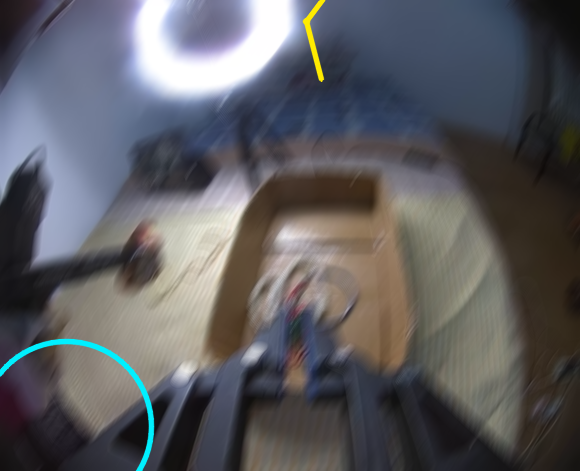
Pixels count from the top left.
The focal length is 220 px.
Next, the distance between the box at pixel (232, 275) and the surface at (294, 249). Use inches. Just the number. 3.8
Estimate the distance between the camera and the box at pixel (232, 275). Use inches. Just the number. 9.2
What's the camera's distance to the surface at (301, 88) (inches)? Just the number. 34.2
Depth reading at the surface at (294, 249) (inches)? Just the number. 11.7
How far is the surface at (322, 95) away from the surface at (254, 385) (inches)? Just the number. 42.8
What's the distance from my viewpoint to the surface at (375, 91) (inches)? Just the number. 33.1
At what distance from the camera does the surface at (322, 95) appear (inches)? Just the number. 32.6
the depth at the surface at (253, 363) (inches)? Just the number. 2.7
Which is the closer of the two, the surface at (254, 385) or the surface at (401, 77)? surface at (254, 385)
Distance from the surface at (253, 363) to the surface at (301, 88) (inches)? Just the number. 45.5
